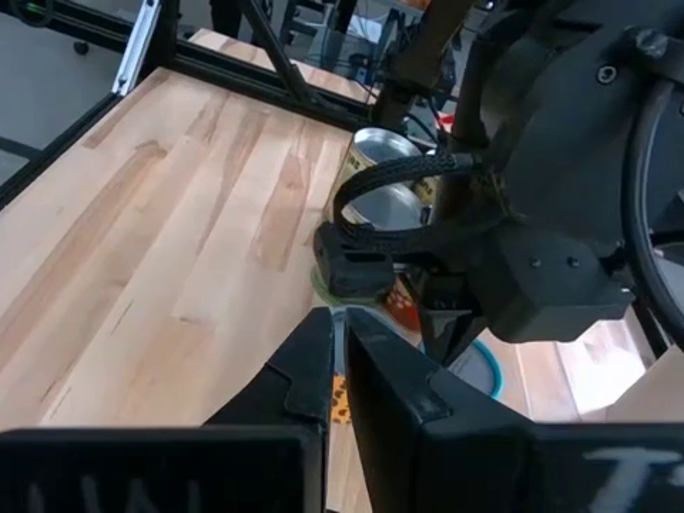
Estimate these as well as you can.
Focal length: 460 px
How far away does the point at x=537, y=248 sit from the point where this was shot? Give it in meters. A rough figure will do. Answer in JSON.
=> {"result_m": 0.22}
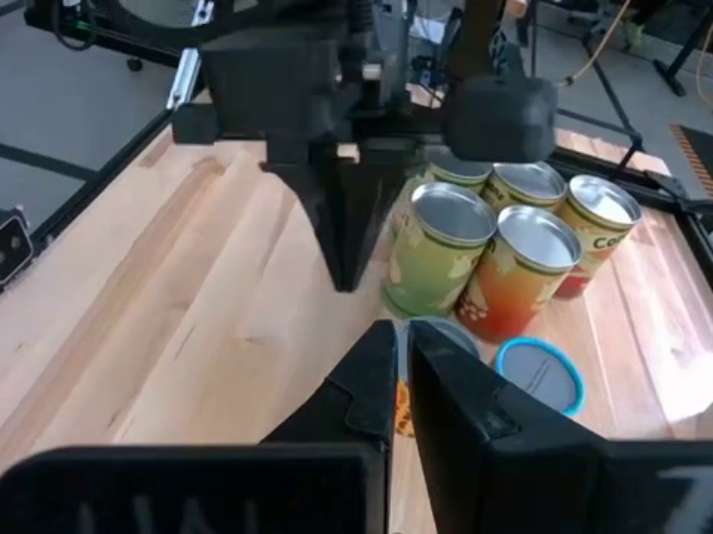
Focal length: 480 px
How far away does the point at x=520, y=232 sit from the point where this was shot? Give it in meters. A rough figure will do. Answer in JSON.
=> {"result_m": 0.36}
